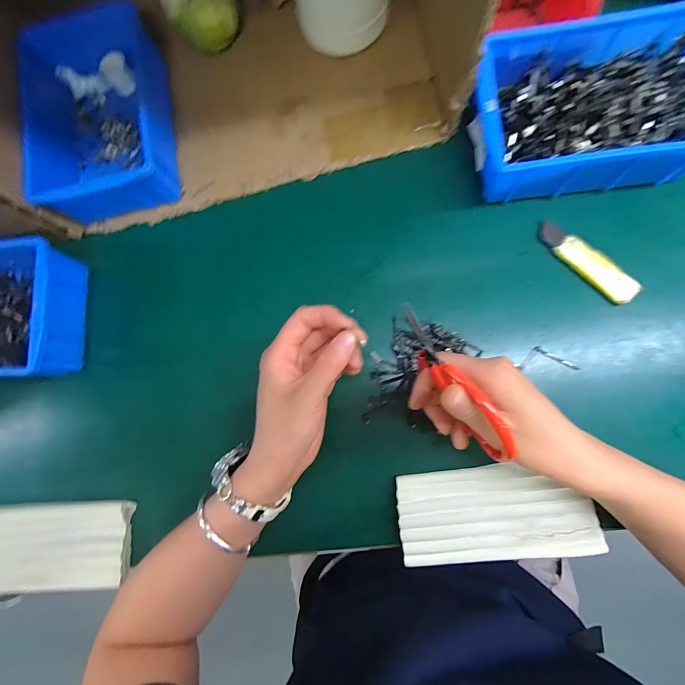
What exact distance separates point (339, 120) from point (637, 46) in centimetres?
28.6

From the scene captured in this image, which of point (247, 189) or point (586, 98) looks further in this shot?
point (247, 189)

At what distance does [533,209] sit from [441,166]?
0.343 feet

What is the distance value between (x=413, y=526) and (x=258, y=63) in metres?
0.534

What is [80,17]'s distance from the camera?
38.9 centimetres

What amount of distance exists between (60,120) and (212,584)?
1.701ft

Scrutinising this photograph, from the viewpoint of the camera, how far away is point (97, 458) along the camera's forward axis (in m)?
0.453

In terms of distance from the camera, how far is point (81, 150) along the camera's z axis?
42.2 centimetres

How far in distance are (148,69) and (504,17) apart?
0.391 m

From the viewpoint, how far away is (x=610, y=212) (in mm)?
342

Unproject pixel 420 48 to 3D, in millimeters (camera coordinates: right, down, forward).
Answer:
(86, -321, 383)

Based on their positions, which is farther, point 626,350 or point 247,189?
point 247,189

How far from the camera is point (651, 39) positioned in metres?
0.316

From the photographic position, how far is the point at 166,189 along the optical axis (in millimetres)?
371

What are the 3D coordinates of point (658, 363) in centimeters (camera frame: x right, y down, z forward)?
(29.5, 2.1, 31.2)

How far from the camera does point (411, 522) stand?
30.7 cm

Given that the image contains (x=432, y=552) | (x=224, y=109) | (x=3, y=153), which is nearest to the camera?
(x=432, y=552)

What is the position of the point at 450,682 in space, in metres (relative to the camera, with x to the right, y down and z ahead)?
(0.075, 0.236, 0.228)

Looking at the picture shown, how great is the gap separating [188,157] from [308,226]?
167mm

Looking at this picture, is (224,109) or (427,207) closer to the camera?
(427,207)

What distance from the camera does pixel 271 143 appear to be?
39.7 cm

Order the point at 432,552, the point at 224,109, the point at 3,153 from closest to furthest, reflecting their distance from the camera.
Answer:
1. the point at 432,552
2. the point at 3,153
3. the point at 224,109

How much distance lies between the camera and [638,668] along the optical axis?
36.7 cm
